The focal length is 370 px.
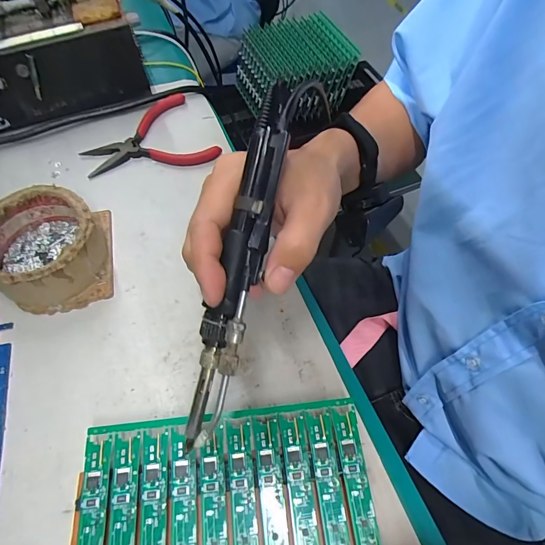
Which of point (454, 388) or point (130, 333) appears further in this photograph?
point (454, 388)

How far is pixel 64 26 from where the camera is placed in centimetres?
33.0

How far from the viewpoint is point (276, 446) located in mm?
228

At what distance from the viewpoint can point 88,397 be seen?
9.93 inches

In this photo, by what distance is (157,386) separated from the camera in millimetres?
258

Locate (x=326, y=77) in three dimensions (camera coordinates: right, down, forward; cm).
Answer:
(10.1, -36.9, 70.2)

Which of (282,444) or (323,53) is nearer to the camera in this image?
(282,444)

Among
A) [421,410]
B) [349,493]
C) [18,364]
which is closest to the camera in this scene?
[349,493]

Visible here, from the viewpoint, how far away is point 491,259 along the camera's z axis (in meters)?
0.290

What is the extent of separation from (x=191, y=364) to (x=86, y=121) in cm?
27.7

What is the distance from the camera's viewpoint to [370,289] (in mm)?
515

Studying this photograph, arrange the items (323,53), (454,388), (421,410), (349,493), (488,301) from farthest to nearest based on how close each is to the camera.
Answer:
(323,53) > (421,410) > (454,388) > (488,301) > (349,493)

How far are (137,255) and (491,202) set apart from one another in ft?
0.917

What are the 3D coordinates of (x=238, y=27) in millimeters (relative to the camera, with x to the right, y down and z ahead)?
(-81, -584, 886)

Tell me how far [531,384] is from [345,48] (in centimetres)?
65.2

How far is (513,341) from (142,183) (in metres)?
0.347

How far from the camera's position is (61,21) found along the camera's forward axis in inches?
13.52

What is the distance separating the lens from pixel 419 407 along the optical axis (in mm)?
397

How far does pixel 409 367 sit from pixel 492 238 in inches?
7.08

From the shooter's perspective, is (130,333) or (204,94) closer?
(130,333)

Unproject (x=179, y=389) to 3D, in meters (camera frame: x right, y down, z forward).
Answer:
(-0.064, 0.081, 0.258)

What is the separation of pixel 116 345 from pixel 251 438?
12.0cm

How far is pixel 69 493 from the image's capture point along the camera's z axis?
22.5cm
